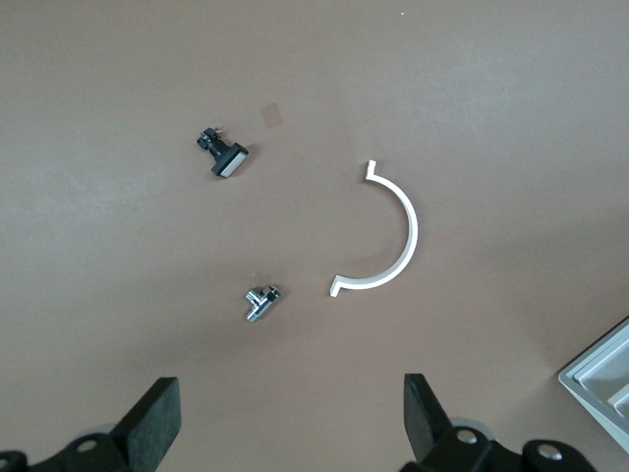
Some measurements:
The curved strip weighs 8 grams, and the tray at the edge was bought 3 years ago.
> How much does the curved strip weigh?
The curved strip weighs 8 grams.
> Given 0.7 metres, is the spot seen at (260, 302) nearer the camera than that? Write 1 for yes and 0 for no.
1
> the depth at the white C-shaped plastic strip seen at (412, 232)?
0.527 metres
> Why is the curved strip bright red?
It isn't red; it's white.
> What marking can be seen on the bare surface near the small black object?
There is a faint, slightly darker tan square patch on the surface.
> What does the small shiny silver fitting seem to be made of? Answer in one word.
Metal
